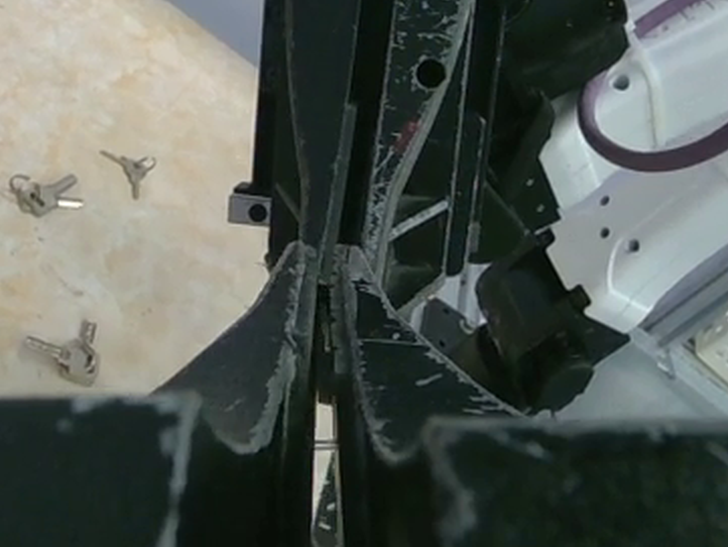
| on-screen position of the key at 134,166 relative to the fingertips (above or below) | above |
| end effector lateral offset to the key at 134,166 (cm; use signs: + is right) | -13 |
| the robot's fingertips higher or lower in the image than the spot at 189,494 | higher |
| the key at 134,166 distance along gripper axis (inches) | 11 |
